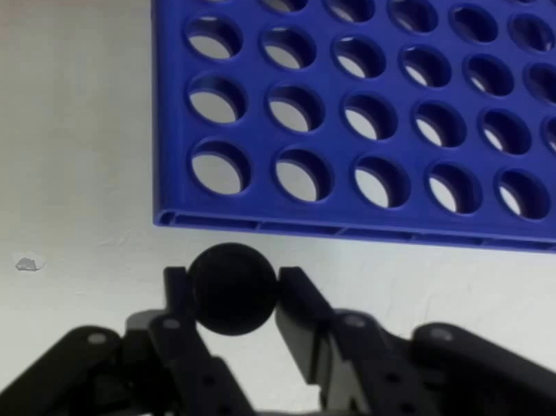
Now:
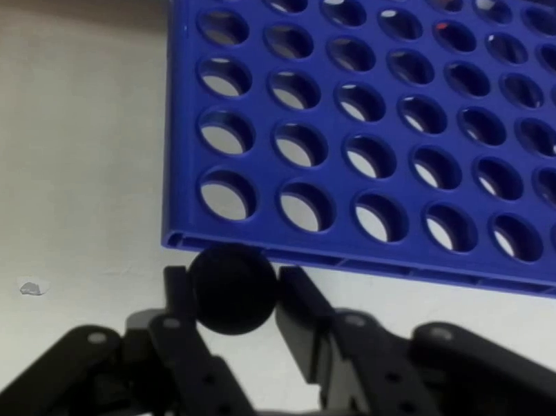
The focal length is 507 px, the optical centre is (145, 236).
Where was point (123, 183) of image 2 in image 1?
[115, 150]
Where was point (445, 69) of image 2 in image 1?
[449, 13]
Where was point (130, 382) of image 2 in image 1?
on the gripper
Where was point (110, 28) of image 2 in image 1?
out of view
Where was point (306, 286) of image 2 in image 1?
on the gripper
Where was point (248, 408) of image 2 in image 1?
on the gripper
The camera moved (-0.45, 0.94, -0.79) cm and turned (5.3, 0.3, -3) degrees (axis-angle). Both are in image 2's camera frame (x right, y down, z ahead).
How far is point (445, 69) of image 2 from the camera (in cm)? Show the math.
Same point in image 1: (449, 13)
Lens distortion: small
With the camera's turn undone = (449, 13) rotated by (-5.3, -0.3, 3) degrees = (445, 83)
Parallax in y = 83 - 69 = 14 px
Pixels from centre = 83 - 236 = -153 px
Depth = (focal length * move down - pixels from centre * move ahead) / parallax = (507 * 0.94 - (-153) * (-0.79)) / 14 = (476.58 - 120.87) / 14 = 355.71 / 14 = 25.4 cm
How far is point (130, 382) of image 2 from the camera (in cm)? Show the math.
Same point in image 1: it moves with the camera, so can't triangulate
Estimated depth: about 11.9 cm
